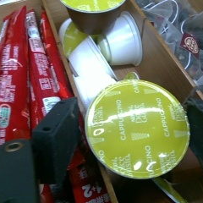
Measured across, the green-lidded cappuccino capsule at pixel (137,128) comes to 5 cm.
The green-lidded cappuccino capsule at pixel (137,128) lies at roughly 8 cm from the camera.
